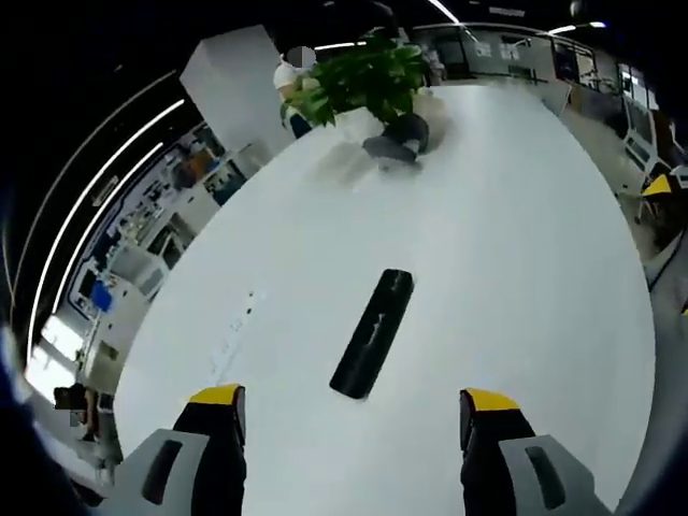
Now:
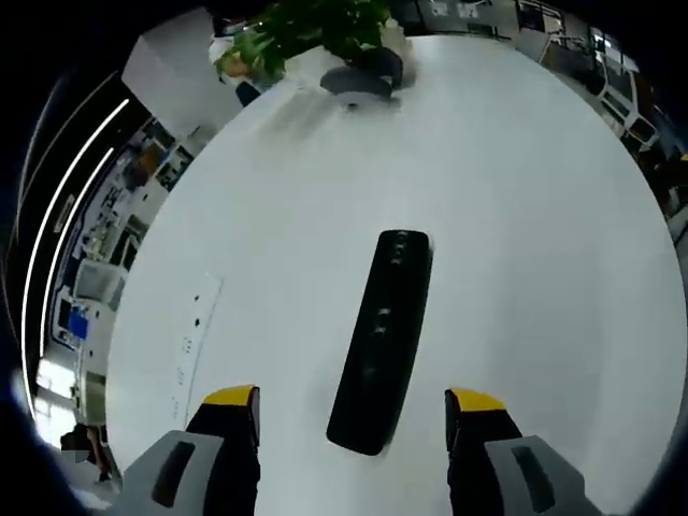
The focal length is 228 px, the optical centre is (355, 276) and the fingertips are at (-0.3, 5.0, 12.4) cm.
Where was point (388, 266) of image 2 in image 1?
[385, 290]
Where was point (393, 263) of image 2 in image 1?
[391, 289]
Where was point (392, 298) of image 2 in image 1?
[386, 308]
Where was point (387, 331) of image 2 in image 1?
[379, 327]
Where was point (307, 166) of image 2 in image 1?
[346, 212]
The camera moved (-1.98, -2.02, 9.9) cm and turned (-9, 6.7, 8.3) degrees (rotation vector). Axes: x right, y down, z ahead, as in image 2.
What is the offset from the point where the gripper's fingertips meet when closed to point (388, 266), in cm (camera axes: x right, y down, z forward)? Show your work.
In image 1: (385, 290)
Lens distortion: small
Without the rotation = (385, 290) rotated by (9, -6.7, -8.3) degrees = (357, 252)
Parallax in x = 357 - 388 = -31 px
Pixels from centre = 357 - 355 = 2 px
Depth = (focal length * move right - pixels from centre * move ahead) / parallax = (228 * (-1.98) - 2 * 9.9) / (-31) = (-451.44 - 19.8) / (-31) = -471.24 / (-31) = 15.2 cm
Right of the camera = (x - centre x) * depth / focal length = (388 - 355) * 15.2 / 228 = 2.2 cm
Down from the camera = (y - centre y) * depth / focal length = (266 - 276) * 15.2 / 228 = -0.7 cm
From the fingertips = (right, down, depth) - fingertips = (2.2, -0.7, 15.2) - (-0.3, 5.0, 12.4) = (2.5, -5.7, 2.8) cm
Would the fingertips close on that exact spot? no
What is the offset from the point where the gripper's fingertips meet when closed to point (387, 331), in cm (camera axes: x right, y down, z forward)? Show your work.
In image 1: (379, 327)
Lens distortion: small
Without the rotation = (379, 327) rotated by (9, -6.7, -8.3) degrees = (356, 288)
Parallax in y = 288 - 331 = -43 px
Pixels from centre = 288 - 276 = 12 px
Depth = (focal length * move down - pixels from centre * move ahead) / parallax = (228 * (-2.02) - 12 * 9.9) / (-43) = (-460.56 - 118.8) / (-43) = -579.36 / (-43) = 13.5 cm
Right of the camera = (x - centre x) * depth / focal length = (387 - 355) * 13.5 / 228 = 1.9 cm
Down from the camera = (y - centre y) * depth / focal length = (331 - 276) * 13.5 / 228 = 3.3 cm
From the fingertips = (right, down, depth) - fingertips = (1.9, 3.3, 13.5) - (-0.3, 5.0, 12.4) = (2.2, -1.7, 1.1) cm
Would the fingertips close on that exact spot? maybe
